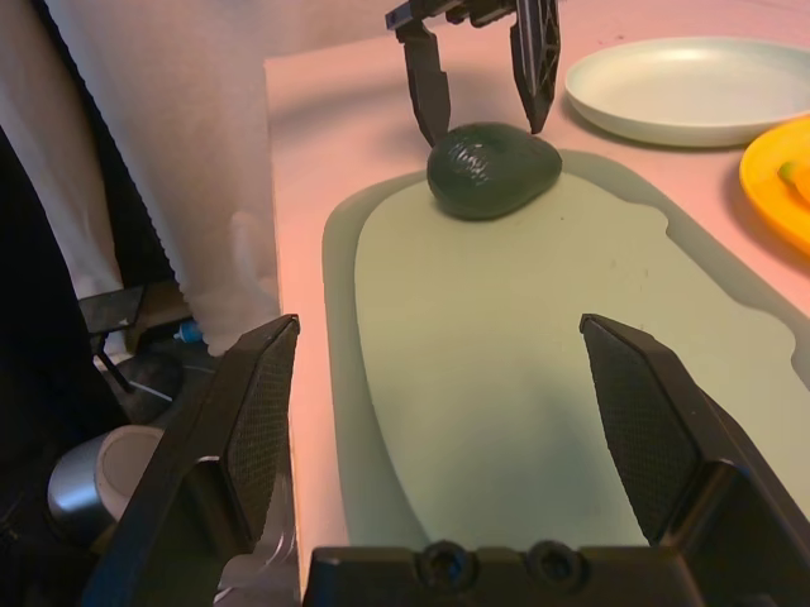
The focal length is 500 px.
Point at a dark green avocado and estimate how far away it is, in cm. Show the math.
Location: (487, 167)
Edge pixels: (427, 171), (561, 171)
Span in pixels = 561 − 427 = 134 px
True span ≈ 8.5 cm
Depth = focal length × true span ÷ span in pixels = 500 × 8.5 ÷ 134 = 31.7 cm
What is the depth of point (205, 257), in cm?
104.2
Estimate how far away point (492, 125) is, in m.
0.301
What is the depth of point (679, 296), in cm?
24.5
